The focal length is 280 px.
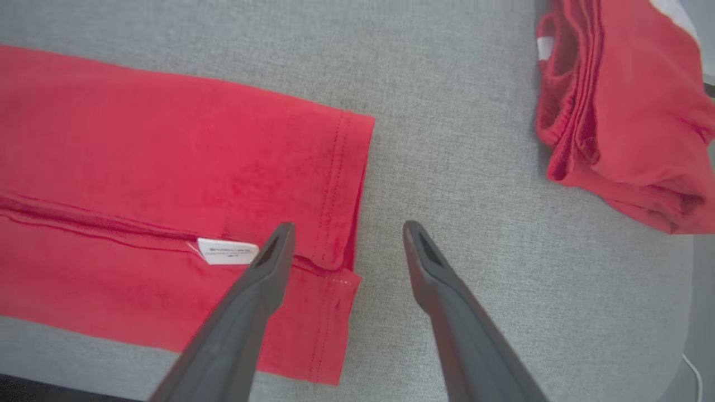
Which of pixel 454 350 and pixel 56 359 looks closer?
pixel 454 350

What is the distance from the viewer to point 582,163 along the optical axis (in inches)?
6.18

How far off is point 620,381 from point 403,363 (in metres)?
0.165

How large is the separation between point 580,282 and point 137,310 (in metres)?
0.280

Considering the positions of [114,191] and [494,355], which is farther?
[114,191]

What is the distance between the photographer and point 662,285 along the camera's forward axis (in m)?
0.191

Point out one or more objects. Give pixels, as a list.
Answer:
- white label (226, 250)

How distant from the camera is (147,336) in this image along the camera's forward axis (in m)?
0.154

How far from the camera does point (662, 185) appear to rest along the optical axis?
158 mm

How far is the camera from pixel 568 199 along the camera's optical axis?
179 millimetres

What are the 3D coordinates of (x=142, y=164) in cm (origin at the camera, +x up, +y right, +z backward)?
(3.2, -12.2, -15.2)

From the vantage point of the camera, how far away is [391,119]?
0.167m

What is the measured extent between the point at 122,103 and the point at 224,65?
0.200ft

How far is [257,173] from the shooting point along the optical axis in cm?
15.7

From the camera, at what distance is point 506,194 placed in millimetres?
173

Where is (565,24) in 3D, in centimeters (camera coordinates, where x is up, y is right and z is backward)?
(12.4, 13.0, -16.4)

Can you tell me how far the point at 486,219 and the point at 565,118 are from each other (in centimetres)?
7.1
